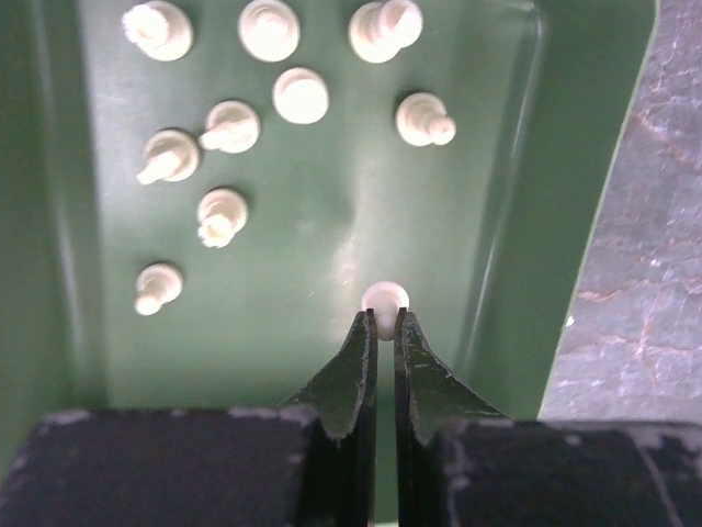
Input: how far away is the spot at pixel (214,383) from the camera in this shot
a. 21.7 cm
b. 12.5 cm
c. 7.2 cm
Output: a
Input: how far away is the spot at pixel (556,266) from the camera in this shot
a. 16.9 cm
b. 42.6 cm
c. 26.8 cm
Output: a
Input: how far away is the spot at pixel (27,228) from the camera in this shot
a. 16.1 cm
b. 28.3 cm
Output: a
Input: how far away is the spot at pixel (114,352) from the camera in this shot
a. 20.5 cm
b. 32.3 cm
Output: a
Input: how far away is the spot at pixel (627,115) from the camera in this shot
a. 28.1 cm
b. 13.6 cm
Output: b
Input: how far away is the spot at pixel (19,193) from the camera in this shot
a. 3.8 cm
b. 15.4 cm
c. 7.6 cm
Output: b
